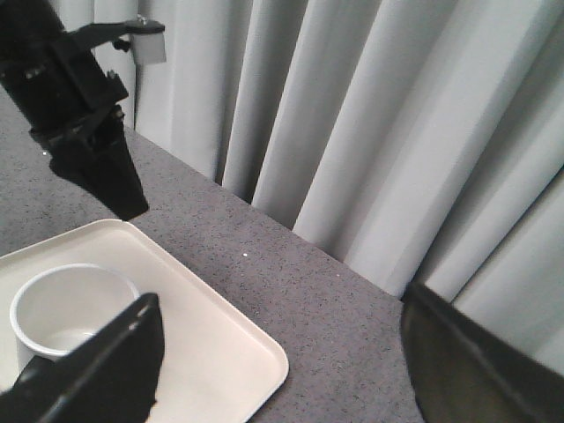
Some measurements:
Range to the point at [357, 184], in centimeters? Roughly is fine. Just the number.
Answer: 61
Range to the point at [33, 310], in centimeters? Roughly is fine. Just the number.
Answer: 37
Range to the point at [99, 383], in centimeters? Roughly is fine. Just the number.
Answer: 8
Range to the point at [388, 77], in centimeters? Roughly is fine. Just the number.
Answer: 52
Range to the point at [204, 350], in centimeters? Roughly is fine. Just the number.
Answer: 45
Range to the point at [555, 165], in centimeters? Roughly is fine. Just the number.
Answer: 44
